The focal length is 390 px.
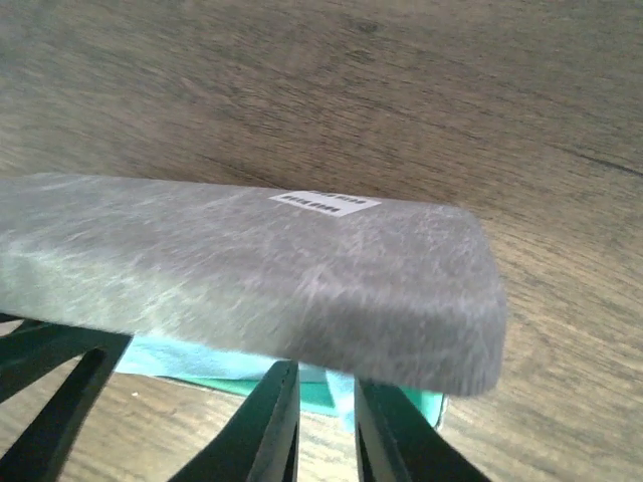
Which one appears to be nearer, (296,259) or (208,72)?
(296,259)

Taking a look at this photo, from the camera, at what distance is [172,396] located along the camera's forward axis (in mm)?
185

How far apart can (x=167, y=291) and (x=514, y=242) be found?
0.368 feet

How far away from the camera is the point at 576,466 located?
0.464 ft

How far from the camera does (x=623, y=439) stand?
0.135 meters

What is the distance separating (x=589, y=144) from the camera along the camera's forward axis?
121 millimetres

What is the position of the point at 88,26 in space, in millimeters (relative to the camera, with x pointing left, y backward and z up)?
(94, -159, 88)

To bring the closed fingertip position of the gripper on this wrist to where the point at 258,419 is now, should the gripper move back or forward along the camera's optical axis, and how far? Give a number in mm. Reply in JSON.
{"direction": "back", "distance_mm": 31}

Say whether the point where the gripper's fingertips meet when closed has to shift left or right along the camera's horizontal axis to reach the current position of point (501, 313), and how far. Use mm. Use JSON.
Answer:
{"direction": "right", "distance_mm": 27}

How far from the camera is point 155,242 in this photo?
8.0cm

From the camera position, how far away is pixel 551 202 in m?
0.127

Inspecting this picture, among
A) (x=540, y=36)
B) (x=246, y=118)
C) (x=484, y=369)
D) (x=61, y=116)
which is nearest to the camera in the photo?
(x=484, y=369)

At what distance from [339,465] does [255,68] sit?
166 mm

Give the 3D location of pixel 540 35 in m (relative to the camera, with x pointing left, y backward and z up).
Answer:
(-0.067, -0.119, 0.063)

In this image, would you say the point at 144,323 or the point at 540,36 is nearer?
the point at 144,323

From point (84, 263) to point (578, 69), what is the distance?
0.469ft

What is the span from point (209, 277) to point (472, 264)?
48 millimetres

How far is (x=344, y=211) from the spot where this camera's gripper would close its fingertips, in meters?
0.043

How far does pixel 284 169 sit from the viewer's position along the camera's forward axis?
0.149m

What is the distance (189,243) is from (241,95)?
8.7cm

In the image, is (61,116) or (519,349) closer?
(519,349)

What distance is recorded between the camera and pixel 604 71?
116 mm

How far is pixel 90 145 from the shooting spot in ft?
0.556

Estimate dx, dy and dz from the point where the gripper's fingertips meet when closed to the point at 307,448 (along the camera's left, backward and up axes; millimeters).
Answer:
(7, -76, -57)

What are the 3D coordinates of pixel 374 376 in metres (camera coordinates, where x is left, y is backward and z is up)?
(-0.009, -0.066, -0.023)

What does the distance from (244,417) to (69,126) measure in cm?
16.4

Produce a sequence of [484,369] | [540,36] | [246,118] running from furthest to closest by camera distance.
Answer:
[246,118], [540,36], [484,369]
